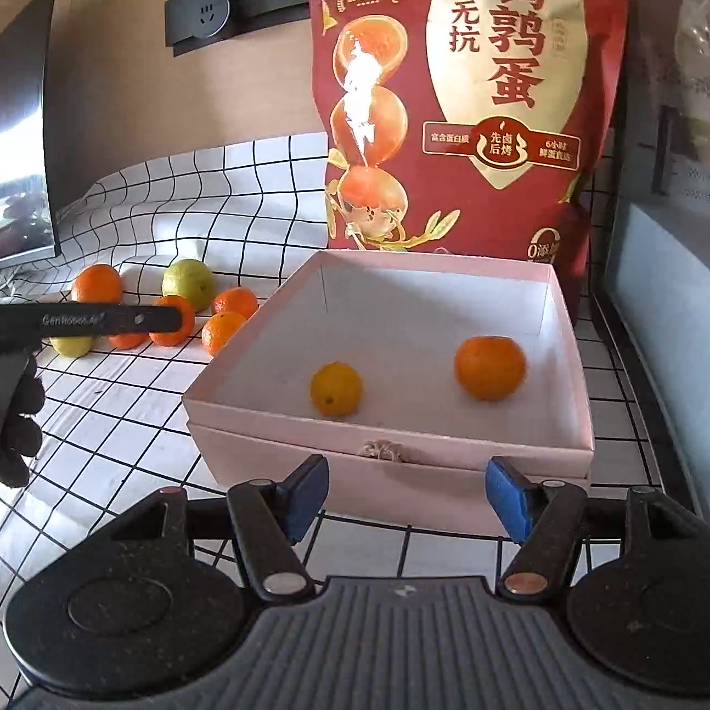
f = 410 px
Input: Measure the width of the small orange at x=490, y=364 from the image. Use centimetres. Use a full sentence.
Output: Edge to edge, the small orange at x=490, y=364 spans 4.6 cm.
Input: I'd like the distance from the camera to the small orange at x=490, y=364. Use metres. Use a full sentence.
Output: From the viewpoint of this photo, the small orange at x=490, y=364 is 0.252 m away.
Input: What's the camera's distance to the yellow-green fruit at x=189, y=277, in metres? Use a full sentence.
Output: The distance from the camera to the yellow-green fruit at x=189, y=277 is 0.368 m.
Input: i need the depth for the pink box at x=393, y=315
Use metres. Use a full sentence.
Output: The distance from the camera to the pink box at x=393, y=315 is 0.348 m.
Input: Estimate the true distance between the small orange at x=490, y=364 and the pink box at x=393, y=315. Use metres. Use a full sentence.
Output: The pink box at x=393, y=315 lies at a distance from the small orange at x=490, y=364 of about 0.122 m.
